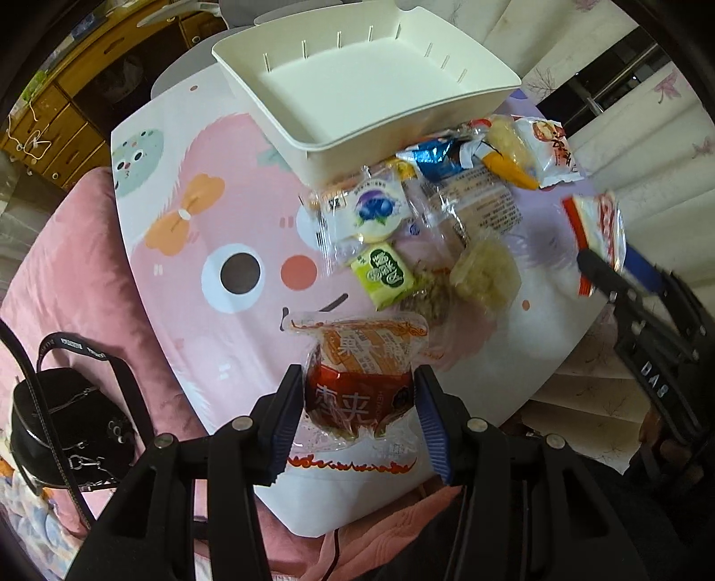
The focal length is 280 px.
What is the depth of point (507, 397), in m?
0.265
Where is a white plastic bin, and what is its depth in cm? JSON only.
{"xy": [341, 87], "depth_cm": 28.0}
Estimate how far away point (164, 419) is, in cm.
34.1
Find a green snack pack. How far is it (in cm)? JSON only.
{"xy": [380, 271], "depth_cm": 23.1}
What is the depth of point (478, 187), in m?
0.234
